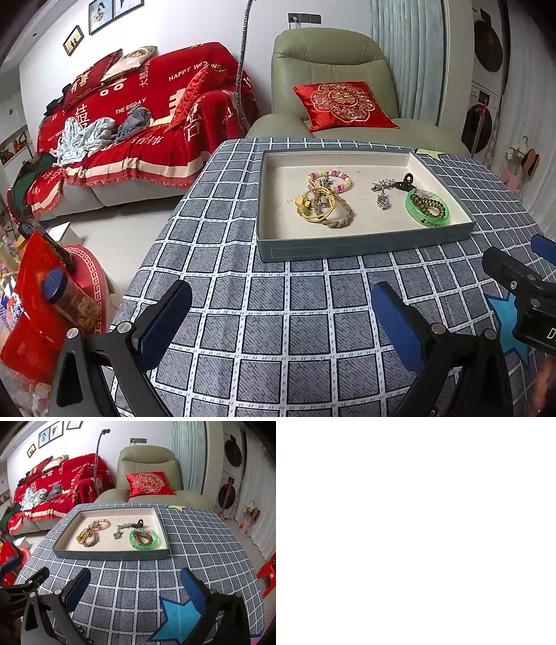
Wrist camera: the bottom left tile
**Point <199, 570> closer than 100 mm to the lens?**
no

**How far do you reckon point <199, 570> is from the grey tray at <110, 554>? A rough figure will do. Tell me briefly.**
Straight line: 205 mm.

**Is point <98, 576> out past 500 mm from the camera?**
no

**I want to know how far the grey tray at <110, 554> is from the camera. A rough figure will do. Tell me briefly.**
220 mm from the camera.

